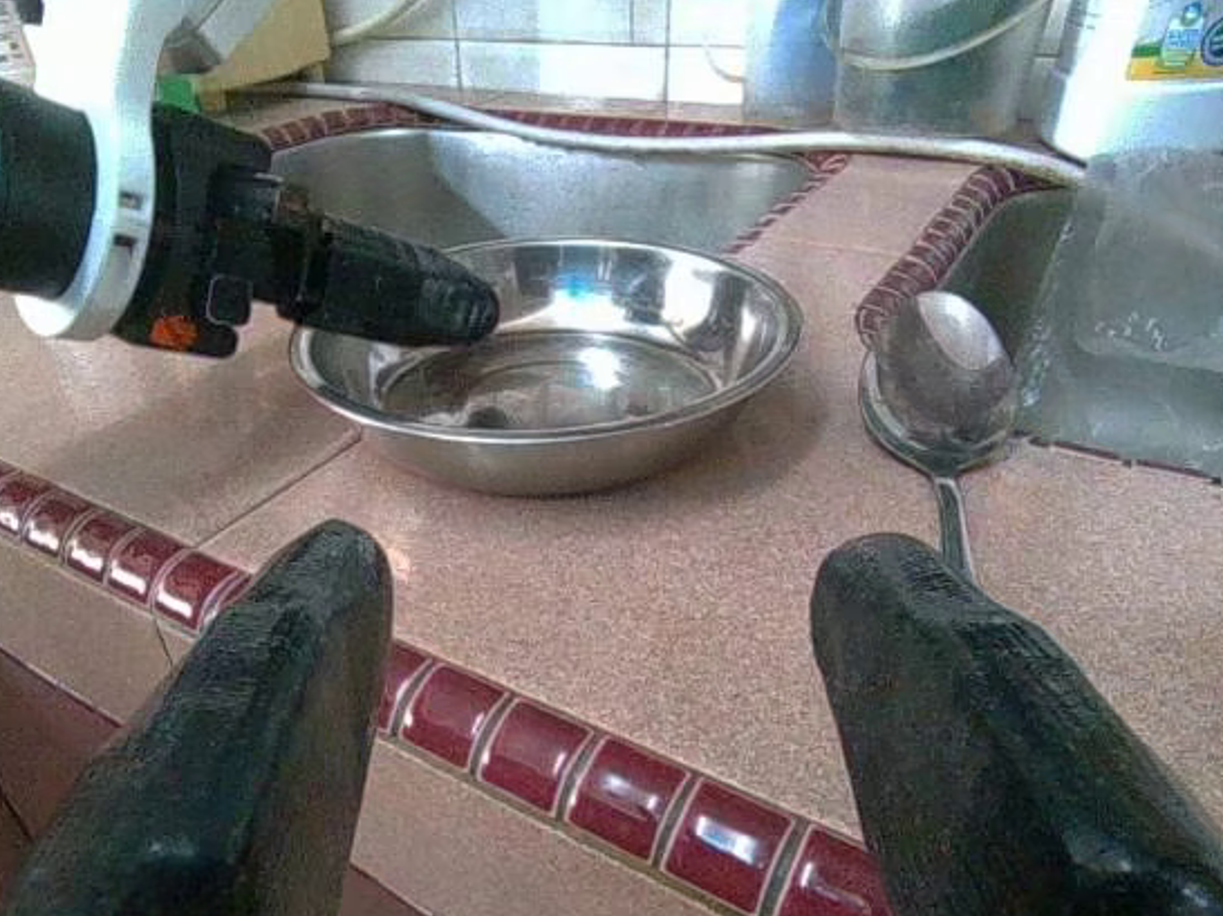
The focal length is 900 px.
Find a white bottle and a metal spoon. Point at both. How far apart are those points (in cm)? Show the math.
White bottle: pixel (1150, 72), depth ≈ 43.6 cm
Metal spoon: pixel (939, 379), depth ≈ 24.1 cm
Difference in the image plane ≈ 26.0 cm
Depth difference = 43.6 - 24.1 = 19.5 cm
Distance = √(difference in the image plane² + depth difference²) = √(26.0² + 19.5²) = 32.5 cm
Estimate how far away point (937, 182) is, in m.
0.456
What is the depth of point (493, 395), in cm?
29.3
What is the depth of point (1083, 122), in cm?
45.9
